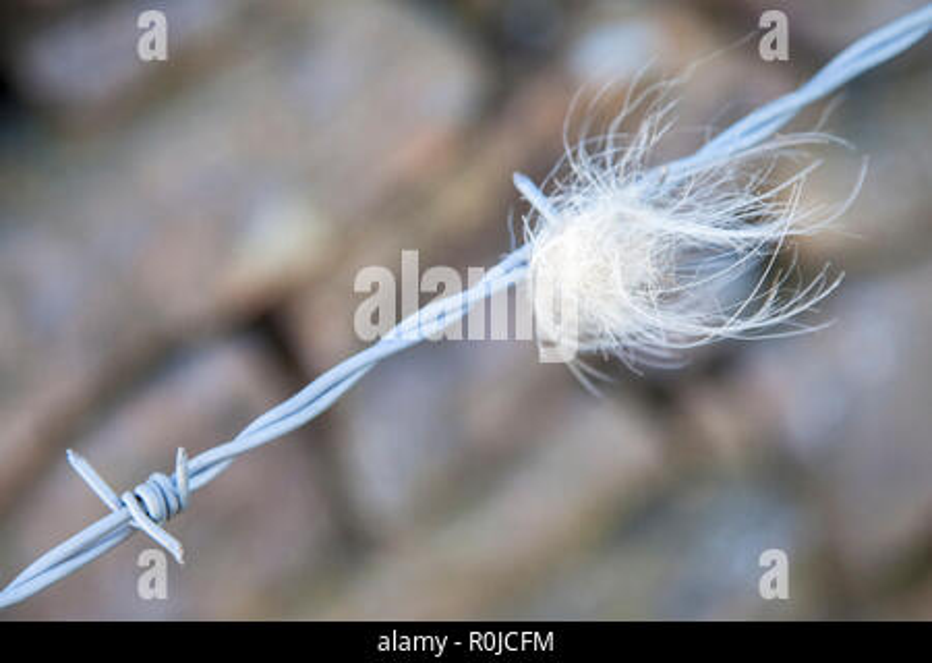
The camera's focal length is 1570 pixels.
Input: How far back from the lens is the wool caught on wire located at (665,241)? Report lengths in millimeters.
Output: Estimated at 295 millimeters.
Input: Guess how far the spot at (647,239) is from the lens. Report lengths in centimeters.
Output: Approximately 29.1 centimeters.
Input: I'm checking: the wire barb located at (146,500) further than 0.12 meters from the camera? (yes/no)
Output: yes
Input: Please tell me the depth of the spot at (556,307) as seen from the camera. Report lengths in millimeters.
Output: About 292 millimeters.
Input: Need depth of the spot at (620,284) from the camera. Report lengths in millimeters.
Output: 289 millimeters.
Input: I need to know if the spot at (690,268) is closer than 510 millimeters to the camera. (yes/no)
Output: yes
